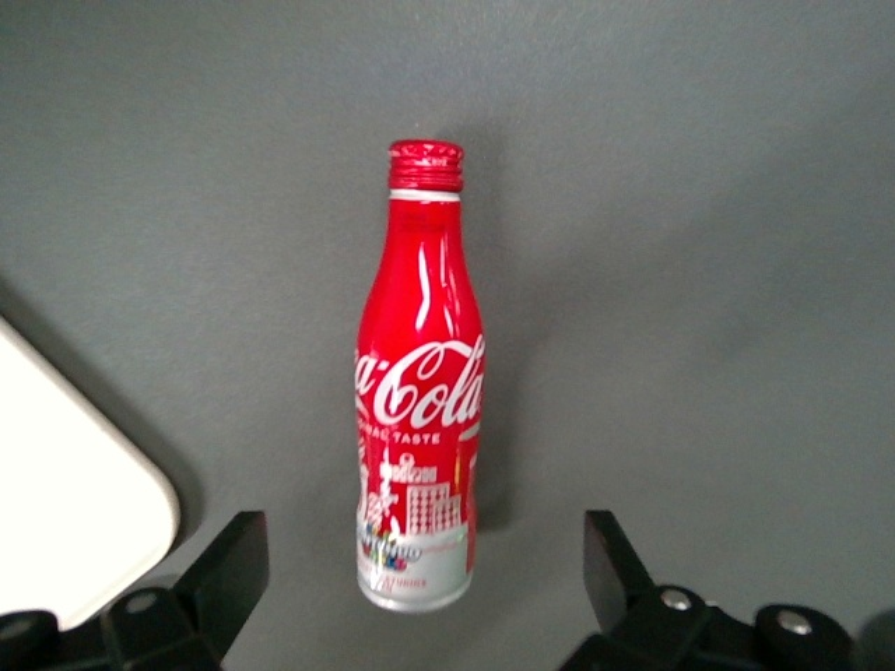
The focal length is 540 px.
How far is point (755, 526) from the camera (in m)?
0.268
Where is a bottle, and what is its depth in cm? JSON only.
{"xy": [421, 341], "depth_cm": 19.1}
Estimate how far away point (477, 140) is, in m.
0.227
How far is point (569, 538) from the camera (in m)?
0.270
